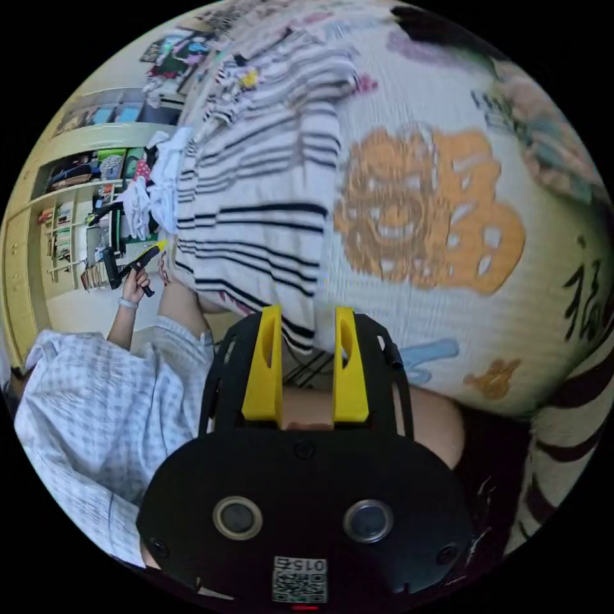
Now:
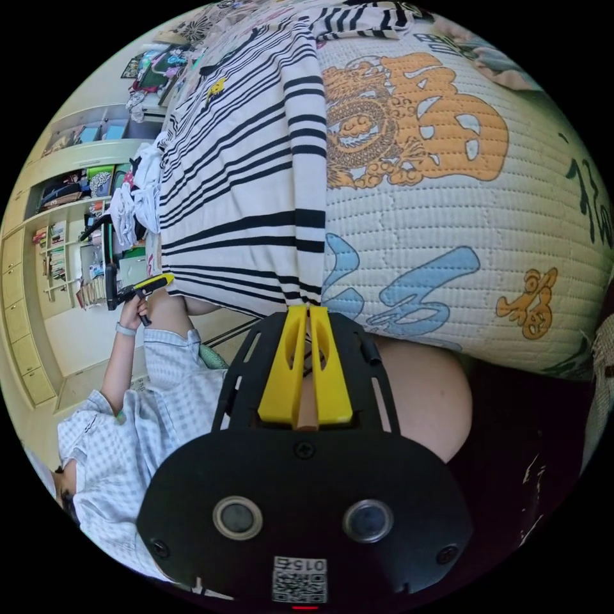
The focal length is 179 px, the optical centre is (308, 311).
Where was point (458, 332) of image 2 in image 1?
[434, 387]
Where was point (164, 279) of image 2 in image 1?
moved
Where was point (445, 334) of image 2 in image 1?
[425, 387]
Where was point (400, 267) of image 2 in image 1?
[402, 344]
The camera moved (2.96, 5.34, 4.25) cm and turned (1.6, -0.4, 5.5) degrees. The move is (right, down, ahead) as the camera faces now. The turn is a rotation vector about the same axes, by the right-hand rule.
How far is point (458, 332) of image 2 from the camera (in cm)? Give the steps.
In image 1: (434, 387)
Lens distortion: too large to triangulate
Depth by eye ≈ 10.0 cm
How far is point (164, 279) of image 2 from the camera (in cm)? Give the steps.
In image 1: it moved, so can't triangulate
Depth by eye ≈ 32.8 cm
